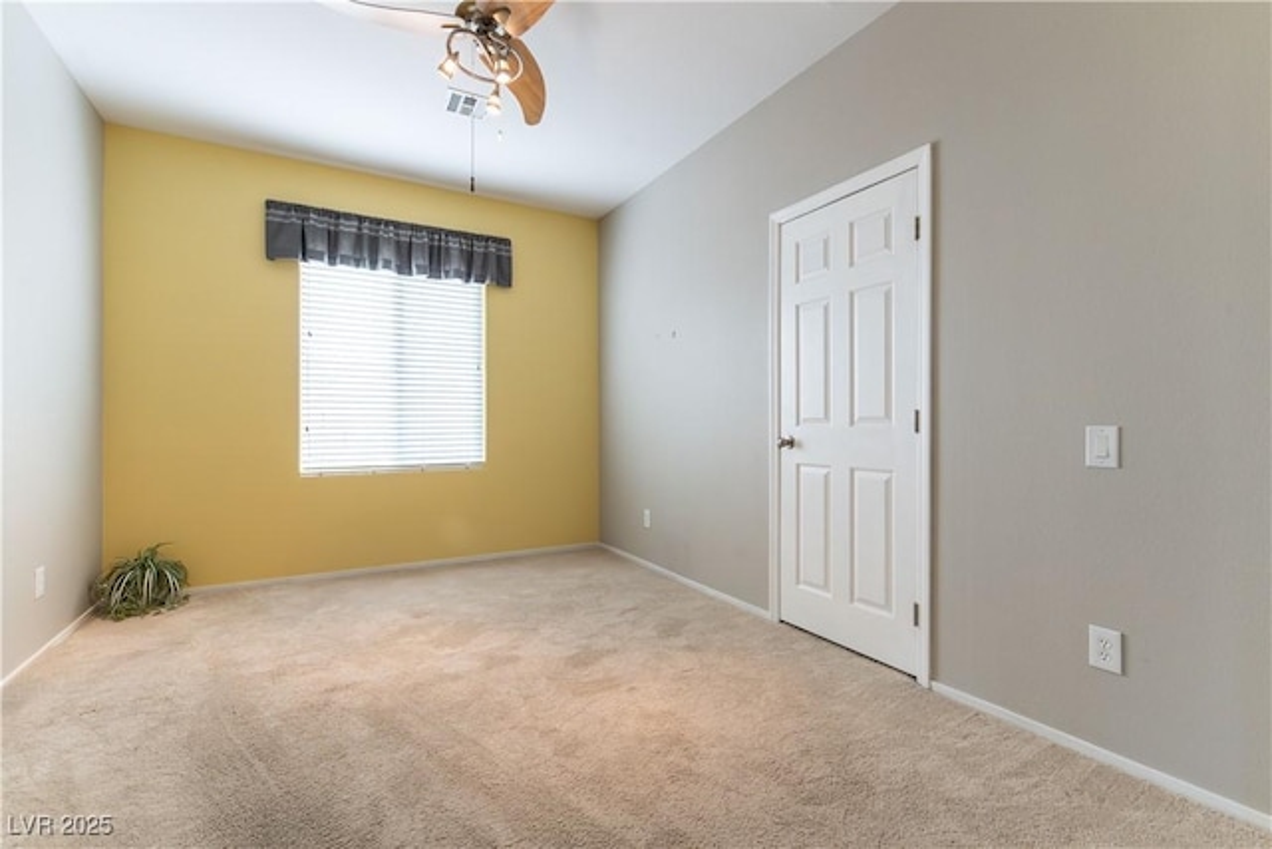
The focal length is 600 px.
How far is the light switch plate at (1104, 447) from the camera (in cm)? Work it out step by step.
Edges: (1102, 425), (1102, 468)
Actual size ≈ 13.5 cm
Size in pixels = 468 - 425 = 43 px
Distance from the camera = focal length × actual size / size in pixels = 600 × 13.5 / 43 = 188.4 cm
